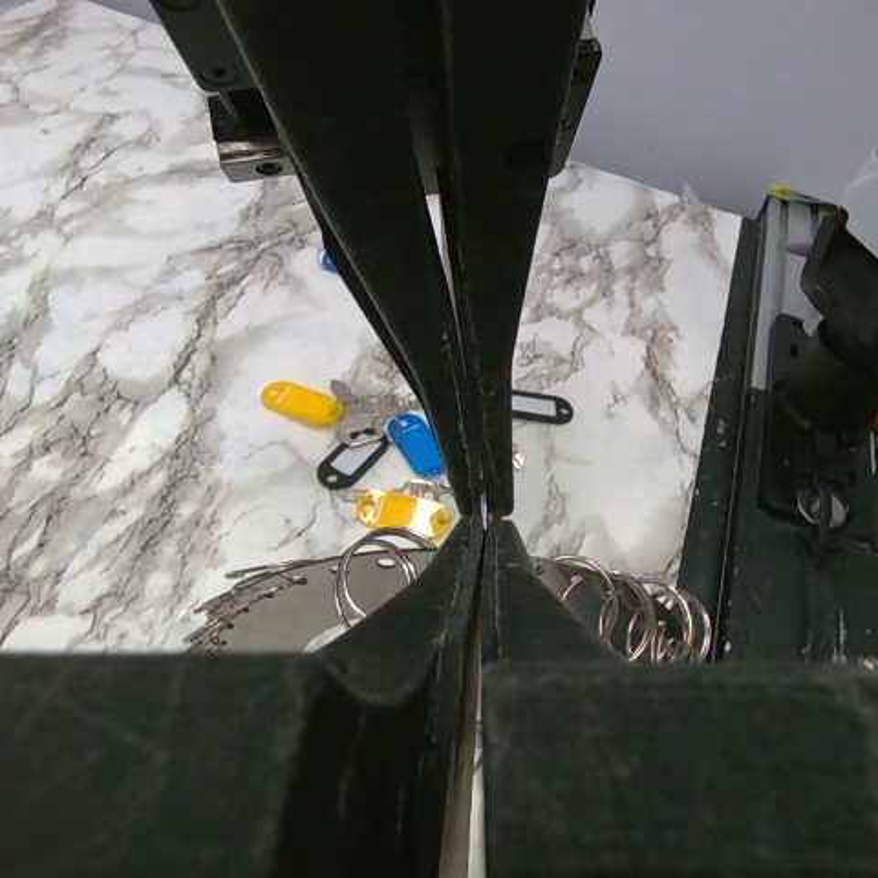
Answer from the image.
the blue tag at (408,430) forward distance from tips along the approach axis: 189mm
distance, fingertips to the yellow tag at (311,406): 284mm
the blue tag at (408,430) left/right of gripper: left
